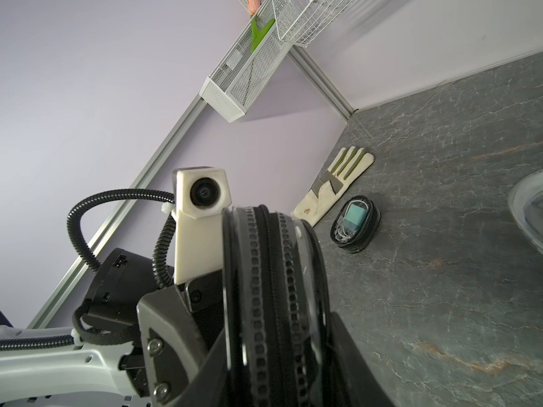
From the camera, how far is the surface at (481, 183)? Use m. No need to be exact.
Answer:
0.31 meters
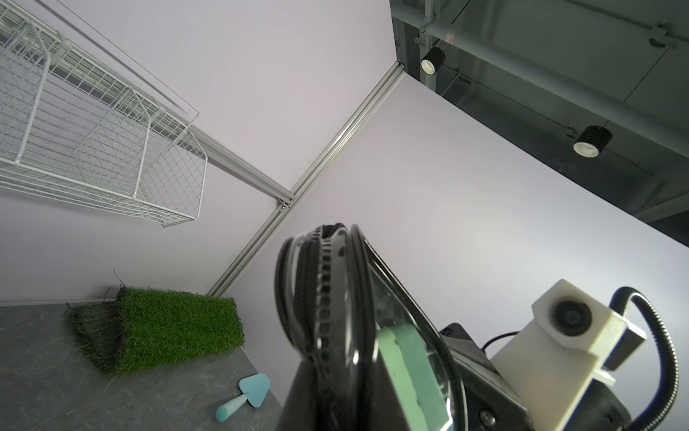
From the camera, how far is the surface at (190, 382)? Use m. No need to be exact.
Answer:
0.57 meters
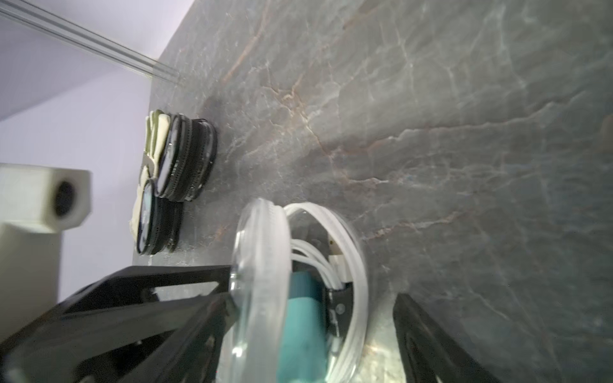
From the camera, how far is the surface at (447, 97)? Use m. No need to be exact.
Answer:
0.10 meters
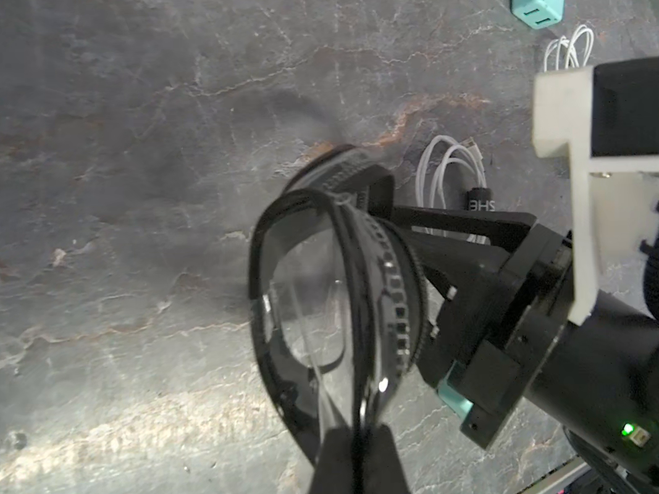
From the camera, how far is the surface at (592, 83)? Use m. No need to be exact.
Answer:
0.14 meters
